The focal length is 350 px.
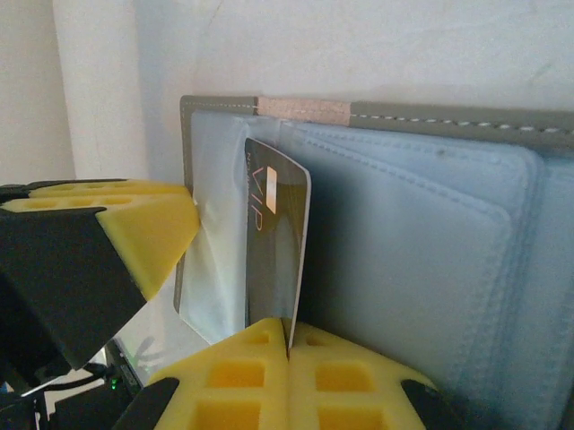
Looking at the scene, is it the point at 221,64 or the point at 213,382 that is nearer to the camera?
the point at 213,382

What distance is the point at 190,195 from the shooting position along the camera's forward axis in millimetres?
156

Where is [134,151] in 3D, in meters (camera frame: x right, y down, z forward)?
(-0.102, -0.043, 0.237)

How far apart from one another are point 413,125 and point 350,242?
0.03m

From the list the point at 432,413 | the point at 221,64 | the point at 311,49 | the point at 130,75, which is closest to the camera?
the point at 432,413

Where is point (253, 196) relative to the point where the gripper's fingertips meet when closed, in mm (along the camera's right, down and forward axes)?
(-11, -39, 15)

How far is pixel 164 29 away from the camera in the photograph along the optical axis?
168 millimetres

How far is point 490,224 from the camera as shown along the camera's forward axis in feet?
0.18

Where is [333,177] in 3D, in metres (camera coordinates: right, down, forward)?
(0.011, -0.009, 0.083)

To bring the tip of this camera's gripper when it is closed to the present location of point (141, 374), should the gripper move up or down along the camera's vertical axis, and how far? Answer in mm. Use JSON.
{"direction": "down", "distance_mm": 111}

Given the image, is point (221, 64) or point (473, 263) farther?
point (221, 64)

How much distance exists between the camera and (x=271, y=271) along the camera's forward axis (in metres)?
0.10

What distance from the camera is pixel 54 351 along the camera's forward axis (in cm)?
12.6

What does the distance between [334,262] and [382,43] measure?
1.97 inches

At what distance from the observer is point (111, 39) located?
24.9 cm

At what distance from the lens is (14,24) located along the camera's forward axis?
48.6 centimetres

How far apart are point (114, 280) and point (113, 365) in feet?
0.98

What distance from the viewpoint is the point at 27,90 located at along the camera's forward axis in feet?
1.65

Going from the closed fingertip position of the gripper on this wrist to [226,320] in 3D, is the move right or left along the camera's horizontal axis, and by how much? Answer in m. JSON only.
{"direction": "left", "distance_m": 0.025}

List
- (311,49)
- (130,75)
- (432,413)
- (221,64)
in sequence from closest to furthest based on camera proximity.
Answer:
(432,413), (311,49), (221,64), (130,75)

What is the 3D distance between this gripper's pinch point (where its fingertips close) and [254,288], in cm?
2.6

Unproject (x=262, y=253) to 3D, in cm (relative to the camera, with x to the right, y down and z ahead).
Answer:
(-0.7, 1.1, 10.6)

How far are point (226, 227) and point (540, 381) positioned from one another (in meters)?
0.10

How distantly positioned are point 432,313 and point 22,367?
0.14 meters

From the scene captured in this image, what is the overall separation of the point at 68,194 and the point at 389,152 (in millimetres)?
128

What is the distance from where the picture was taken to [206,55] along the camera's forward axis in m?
0.14
